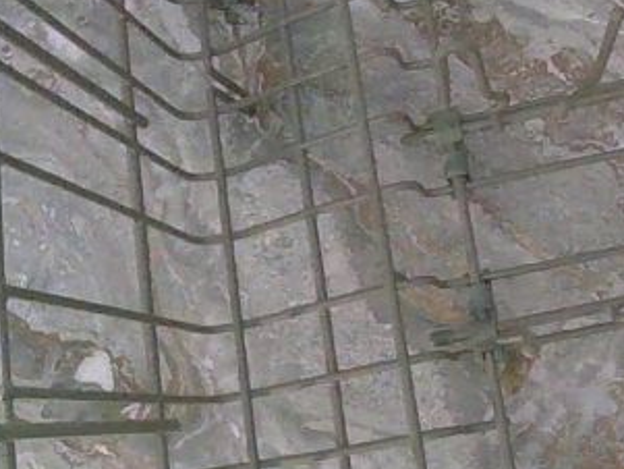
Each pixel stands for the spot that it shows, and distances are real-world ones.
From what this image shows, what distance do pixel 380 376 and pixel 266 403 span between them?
5.5cm

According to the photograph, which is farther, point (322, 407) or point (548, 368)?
point (322, 407)

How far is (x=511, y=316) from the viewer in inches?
13.68

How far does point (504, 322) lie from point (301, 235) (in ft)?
0.344

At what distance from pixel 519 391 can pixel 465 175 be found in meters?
0.100

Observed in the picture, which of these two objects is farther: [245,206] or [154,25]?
[154,25]

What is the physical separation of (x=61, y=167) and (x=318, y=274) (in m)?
0.153

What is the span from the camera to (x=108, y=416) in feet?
1.314

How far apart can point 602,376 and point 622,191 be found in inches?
3.23

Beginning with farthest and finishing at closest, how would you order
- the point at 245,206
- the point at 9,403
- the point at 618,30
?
the point at 245,206
the point at 618,30
the point at 9,403

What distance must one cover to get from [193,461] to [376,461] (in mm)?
86

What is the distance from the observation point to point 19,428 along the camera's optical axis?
0.741 feet

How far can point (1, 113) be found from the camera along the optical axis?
0.463 meters

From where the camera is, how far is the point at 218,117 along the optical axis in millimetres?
419

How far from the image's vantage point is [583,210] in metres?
0.346

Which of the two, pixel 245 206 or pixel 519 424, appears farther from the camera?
pixel 245 206

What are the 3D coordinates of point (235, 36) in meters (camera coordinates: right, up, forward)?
(-0.037, 0.101, 0.427)

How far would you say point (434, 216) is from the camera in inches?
14.53

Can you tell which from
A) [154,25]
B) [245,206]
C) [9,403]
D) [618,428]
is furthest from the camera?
[154,25]

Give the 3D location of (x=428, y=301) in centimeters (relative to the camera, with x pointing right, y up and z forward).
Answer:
(5.2, -3.0, 36.1)

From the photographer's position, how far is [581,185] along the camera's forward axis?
34.9 cm

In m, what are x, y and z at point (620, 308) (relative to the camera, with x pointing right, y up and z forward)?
(0.132, -0.032, 0.331)

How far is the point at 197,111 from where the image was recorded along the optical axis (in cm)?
42.4
